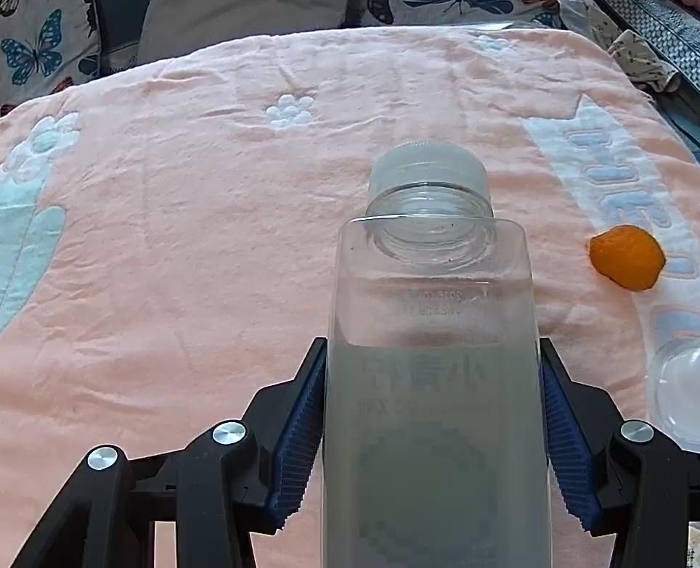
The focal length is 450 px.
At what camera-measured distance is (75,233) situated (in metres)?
0.279

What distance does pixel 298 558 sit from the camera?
17.0 centimetres

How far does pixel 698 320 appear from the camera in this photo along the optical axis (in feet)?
0.688

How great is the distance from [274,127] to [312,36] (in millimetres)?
146

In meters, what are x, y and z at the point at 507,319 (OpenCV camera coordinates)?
(0.037, 0.009, 0.102)

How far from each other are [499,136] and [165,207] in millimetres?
241

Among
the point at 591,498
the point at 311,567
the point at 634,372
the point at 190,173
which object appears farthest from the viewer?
the point at 190,173

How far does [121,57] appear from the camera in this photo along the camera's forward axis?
3.093 feet

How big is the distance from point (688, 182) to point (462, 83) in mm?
204

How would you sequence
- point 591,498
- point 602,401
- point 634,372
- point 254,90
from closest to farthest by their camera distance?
point 591,498
point 602,401
point 634,372
point 254,90

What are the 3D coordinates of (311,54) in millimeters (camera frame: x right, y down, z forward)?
(-42, -208, 373)

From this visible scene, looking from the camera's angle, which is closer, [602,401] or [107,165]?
[602,401]

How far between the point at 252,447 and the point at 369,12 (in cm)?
105.5

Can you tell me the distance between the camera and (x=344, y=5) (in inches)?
34.45

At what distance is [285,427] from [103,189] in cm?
29.3

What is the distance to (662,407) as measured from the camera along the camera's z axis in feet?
0.613

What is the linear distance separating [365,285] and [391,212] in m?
0.022

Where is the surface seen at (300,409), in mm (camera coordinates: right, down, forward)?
(-11, 27, 93)

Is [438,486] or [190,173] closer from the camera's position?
[438,486]

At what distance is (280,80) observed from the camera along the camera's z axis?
13.90 inches

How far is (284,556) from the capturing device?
17.0cm

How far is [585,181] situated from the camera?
27.4 cm

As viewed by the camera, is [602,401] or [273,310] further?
[273,310]
